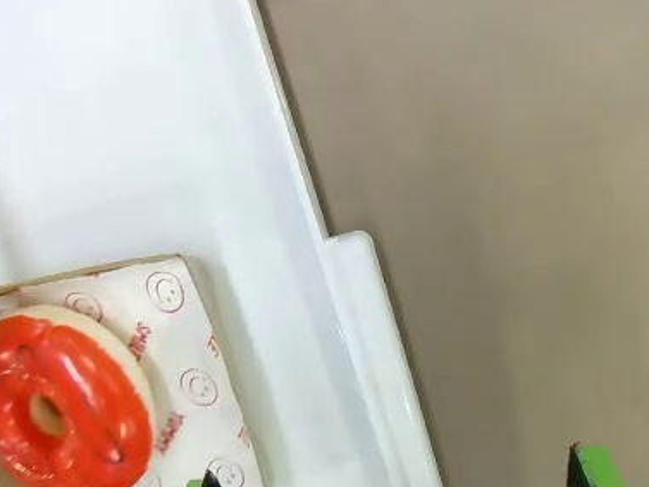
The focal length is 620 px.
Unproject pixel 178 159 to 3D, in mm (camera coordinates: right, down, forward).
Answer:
(-51, -30, 214)

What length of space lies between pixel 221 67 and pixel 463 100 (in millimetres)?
82

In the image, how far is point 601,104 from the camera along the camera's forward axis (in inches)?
7.31

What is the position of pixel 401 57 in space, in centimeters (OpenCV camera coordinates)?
(2.4, -5.8, 18.8)

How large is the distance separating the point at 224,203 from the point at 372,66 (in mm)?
69

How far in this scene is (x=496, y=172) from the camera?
0.636 ft

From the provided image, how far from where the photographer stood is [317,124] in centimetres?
19.4

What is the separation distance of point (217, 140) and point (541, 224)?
112 mm

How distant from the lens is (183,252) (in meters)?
0.217

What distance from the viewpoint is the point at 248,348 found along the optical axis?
0.716ft

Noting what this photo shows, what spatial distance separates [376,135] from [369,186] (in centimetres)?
1.7

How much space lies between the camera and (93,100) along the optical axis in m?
0.212

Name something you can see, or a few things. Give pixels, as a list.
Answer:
- red donut (61, 406)

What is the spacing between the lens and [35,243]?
22.4cm

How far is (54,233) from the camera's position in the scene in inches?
8.76
